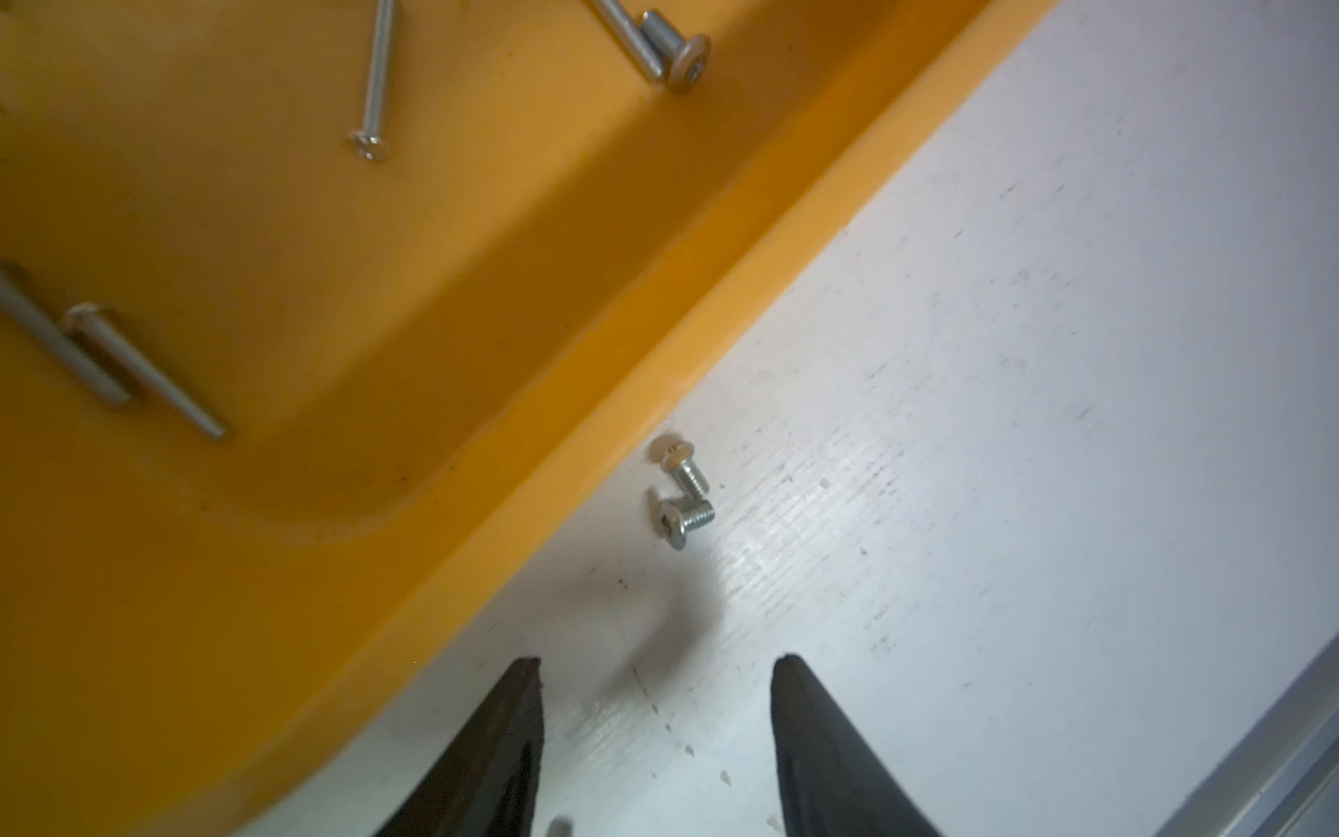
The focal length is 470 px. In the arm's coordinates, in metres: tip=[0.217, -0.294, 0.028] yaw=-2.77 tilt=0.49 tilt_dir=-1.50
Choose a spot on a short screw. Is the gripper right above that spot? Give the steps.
Short screw: at (676, 460)
Going straight down, the gripper lands at: (651, 631)
Offset right in the picture ≈ 0.006 m
Offset up in the picture ≈ 0.040 m
Picture right, in the arm's axes = (cos(yaw), sin(yaw)) = (cos(-2.77), sin(-2.77)) = (-0.932, -0.363)
Picture up, in the arm's axes = (-sin(yaw), cos(yaw)) = (0.363, -0.932)
Move = offset right × picture right + offset up × picture up = 0.006 × (-0.932, -0.363) + 0.040 × (0.363, -0.932) = (0.009, -0.039) m
New position = tip + move = (0.217, -0.294) + (0.009, -0.039) = (0.226, -0.333) m
Distance to move = √(0.009² + (-0.039)²) = 0.040 m
Lined up (within 0.02 m)? 0.040 ≥ 0.02, so no
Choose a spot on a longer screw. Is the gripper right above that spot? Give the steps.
Longer screw: at (648, 54)
Going straight down, the gripper lands at: (651, 631)
Offset right in the picture ≈ -0.001 m
Offset up in the picture ≈ 0.127 m
Picture right, in the arm's axes = (cos(yaw), sin(yaw)) = (cos(-2.77), sin(-2.77)) = (-0.932, -0.363)
Picture up, in the arm's axes = (-sin(yaw), cos(yaw)) = (0.363, -0.932)
Move = offset right × picture right + offset up × picture up = -0.001 × (-0.932, -0.363) + 0.127 × (0.363, -0.932) = (0.047, -0.118) m
New position = tip + move = (0.217, -0.294) + (0.047, -0.118) = (0.264, -0.412) m
Distance to move = √(0.047² + (-0.118)²) = 0.127 m
Lined up (within 0.02 m)? 0.127 ≥ 0.02, so no
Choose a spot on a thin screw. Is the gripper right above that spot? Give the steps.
Thin screw: at (369, 144)
Going straight down, the gripper lands at: (651, 631)
Offset right in the picture ≈ -0.060 m
Offset up in the picture ≈ 0.104 m
Picture right, in the arm's axes = (cos(yaw), sin(yaw)) = (cos(-2.77), sin(-2.77)) = (-0.932, -0.363)
Picture up, in the arm's axes = (-sin(yaw), cos(yaw)) = (0.363, -0.932)
Move = offset right × picture right + offset up × picture up = -0.060 × (-0.932, -0.363) + 0.104 × (0.363, -0.932) = (0.094, -0.075) m
New position = tip + move = (0.217, -0.294) + (0.094, -0.075) = (0.311, -0.369) m
Distance to move = √(0.094² + (-0.075)²) = 0.120 m
Lined up (within 0.02 m)? 0.120 ≥ 0.02, so no
